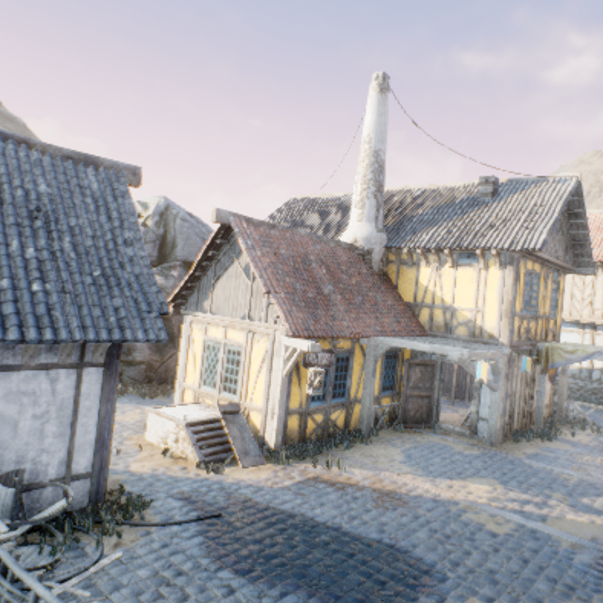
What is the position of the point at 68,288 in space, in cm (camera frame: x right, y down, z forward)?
(-339, -21, 752)

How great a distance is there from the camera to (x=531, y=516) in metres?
9.51

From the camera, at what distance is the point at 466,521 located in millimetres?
9114

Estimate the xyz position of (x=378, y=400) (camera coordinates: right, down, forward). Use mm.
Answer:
(2424, 3010, 14988)

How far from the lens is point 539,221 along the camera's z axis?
1436cm

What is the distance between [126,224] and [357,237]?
930 centimetres

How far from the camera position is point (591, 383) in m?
23.4

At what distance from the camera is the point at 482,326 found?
14.9m

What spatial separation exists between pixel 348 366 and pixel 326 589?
7399 mm

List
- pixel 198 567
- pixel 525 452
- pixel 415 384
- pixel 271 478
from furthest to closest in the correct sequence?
pixel 415 384
pixel 525 452
pixel 271 478
pixel 198 567

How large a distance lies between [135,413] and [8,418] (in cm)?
748

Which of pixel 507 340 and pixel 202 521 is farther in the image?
pixel 507 340

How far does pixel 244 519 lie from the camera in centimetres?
862

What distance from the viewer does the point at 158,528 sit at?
8.13m

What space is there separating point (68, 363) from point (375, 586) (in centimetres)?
560

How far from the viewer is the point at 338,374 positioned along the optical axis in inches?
531

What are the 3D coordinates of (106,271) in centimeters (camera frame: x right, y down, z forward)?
(-312, -50, 823)

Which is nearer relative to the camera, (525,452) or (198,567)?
(198,567)

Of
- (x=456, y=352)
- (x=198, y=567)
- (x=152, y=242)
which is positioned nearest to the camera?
(x=198, y=567)

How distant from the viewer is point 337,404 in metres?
13.5

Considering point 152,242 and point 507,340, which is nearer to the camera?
point 507,340

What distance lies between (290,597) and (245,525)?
2036mm

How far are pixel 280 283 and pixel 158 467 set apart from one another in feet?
16.3
